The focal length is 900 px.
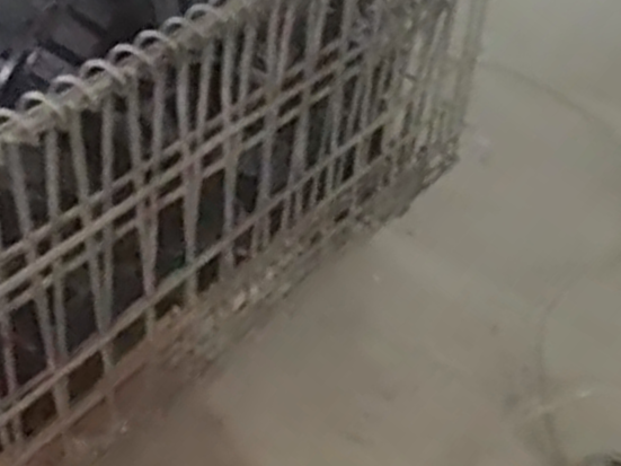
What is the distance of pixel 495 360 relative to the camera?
111.6 cm

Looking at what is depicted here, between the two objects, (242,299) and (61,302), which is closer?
(61,302)

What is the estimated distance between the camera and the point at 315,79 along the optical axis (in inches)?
30.68

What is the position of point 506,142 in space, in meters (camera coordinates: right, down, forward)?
(0.315, -0.146, 1.509)

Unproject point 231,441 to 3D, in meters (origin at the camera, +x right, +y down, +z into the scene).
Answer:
(-0.085, 0.224, 0.959)

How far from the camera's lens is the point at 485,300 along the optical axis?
119.6 centimetres

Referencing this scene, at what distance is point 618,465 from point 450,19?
0.52m

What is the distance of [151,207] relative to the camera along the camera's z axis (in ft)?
2.23

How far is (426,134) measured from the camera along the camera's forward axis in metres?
1.03

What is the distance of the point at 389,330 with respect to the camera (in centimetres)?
113.0

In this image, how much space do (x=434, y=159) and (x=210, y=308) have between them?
34.0 cm

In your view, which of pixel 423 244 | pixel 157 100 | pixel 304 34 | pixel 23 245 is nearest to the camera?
pixel 23 245

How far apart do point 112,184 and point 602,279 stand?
2.667ft

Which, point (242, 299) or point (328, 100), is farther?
point (242, 299)

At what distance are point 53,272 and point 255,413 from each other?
0.42m

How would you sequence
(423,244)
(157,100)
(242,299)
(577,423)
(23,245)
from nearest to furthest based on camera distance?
(23,245)
(157,100)
(242,299)
(577,423)
(423,244)

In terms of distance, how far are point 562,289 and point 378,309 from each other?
251 mm

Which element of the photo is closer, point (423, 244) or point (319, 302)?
point (319, 302)

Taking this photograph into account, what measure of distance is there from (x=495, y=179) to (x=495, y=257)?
26.9 cm

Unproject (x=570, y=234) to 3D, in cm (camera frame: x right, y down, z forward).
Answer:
(40.1, 0.3, 145.0)

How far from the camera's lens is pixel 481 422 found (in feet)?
3.47

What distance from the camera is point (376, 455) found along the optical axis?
100.2cm

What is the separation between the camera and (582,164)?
1.48 m
